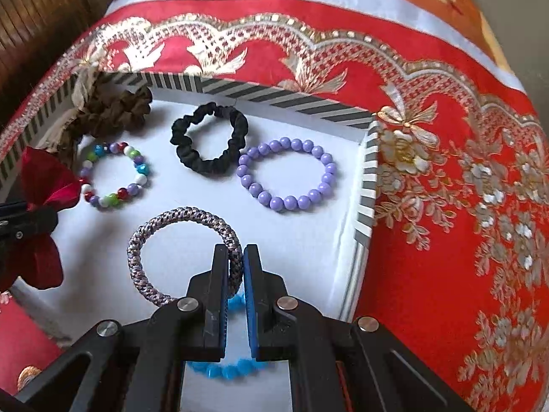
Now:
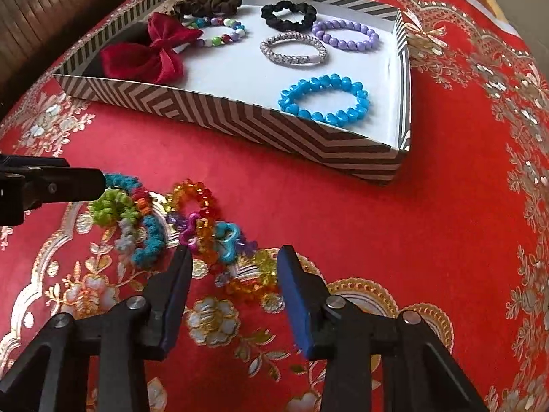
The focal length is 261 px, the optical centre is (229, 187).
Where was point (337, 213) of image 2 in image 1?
out of view
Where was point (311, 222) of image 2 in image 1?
out of view
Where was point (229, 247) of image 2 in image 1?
out of view
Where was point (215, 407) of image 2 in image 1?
out of view
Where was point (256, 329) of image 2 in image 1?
out of view
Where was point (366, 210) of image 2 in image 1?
out of view
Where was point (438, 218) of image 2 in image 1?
out of view
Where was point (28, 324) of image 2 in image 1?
out of view
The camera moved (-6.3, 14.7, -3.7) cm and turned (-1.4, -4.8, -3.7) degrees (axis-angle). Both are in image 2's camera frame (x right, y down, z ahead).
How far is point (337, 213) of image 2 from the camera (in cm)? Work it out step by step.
Match in image 1: out of view, so can't triangulate
Depth by eye ≈ 13.8 cm
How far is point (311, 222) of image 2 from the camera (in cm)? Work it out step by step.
Match in image 1: out of view, so can't triangulate
Depth by eye ≈ 13.9 cm
